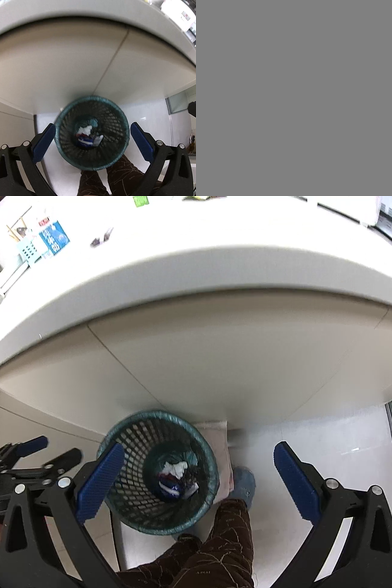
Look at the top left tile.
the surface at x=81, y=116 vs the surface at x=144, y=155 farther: surface at x=81, y=116
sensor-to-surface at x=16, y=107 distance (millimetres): 353
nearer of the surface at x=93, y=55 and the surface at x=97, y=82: surface at x=93, y=55
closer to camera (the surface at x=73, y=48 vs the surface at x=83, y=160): surface at x=73, y=48
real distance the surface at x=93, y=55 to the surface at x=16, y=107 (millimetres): 485
